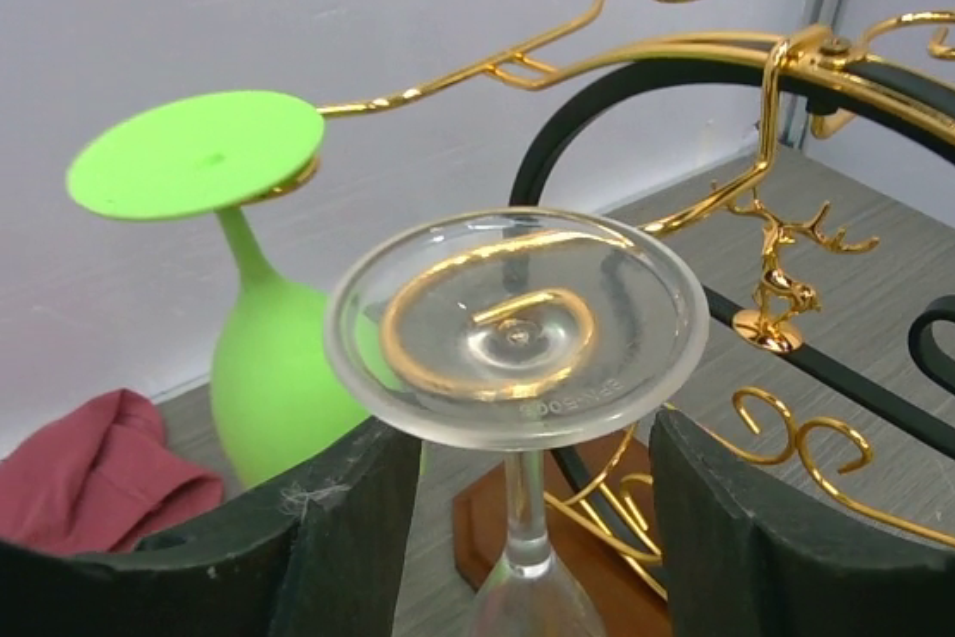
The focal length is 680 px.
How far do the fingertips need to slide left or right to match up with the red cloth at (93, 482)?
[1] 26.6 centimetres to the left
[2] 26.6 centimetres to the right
1
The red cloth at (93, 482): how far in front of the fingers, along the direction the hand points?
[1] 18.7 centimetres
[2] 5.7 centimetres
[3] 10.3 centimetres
3
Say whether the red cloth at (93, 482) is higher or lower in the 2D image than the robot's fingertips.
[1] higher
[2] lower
2
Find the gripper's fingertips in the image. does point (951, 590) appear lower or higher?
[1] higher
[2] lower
2
